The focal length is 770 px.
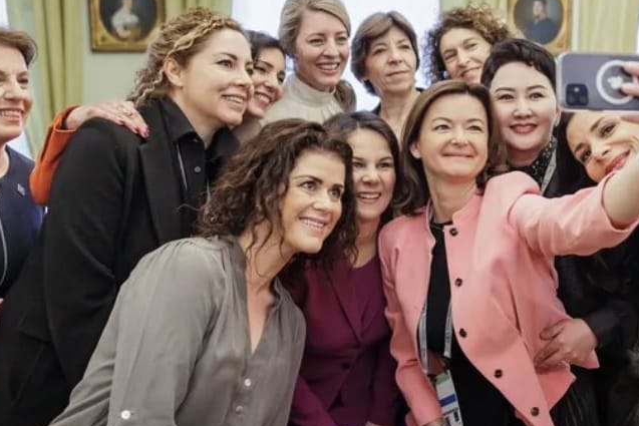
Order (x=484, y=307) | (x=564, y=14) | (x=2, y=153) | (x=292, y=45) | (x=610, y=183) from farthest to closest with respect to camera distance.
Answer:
(x=564, y=14) → (x=292, y=45) → (x=2, y=153) → (x=484, y=307) → (x=610, y=183)

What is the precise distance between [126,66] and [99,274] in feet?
14.4

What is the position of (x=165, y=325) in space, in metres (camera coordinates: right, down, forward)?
(-0.38, 0.27, 1.90)

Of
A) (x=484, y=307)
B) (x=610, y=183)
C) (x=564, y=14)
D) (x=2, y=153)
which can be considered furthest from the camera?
(x=564, y=14)

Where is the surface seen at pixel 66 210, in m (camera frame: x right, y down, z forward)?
(-0.71, -0.01, 2.19)

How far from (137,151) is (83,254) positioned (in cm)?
33

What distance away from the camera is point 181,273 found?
6.40 feet

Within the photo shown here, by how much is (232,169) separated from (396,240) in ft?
1.89

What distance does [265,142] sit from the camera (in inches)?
85.8

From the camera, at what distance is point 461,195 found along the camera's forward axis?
2.36 m

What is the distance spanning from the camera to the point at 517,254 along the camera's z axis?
2.15m

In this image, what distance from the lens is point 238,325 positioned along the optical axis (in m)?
2.02

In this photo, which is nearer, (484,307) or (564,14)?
(484,307)

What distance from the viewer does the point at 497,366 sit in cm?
216

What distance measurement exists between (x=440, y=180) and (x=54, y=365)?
1.28m

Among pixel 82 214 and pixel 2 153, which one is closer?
pixel 82 214

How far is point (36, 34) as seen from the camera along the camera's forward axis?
5.95m

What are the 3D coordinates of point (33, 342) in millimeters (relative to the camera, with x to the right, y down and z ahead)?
(-839, 379, 2296)

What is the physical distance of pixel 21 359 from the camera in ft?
7.55

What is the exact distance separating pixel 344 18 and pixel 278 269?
5.58 ft

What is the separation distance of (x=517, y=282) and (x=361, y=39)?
1712 mm

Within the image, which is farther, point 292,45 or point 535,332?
point 292,45

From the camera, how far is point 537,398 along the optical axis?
2.14 m
